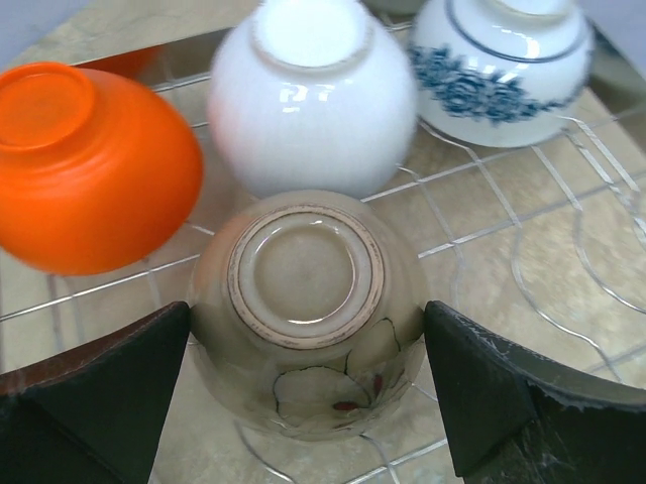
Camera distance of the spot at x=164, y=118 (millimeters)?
about 192 mm
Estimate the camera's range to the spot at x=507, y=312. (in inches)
about 9.5 in
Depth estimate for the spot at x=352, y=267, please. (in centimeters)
about 13.3 cm
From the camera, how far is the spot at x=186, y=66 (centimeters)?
about 24.2 cm
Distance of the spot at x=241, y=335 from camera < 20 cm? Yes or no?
yes
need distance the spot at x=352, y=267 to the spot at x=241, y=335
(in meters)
about 0.043 m
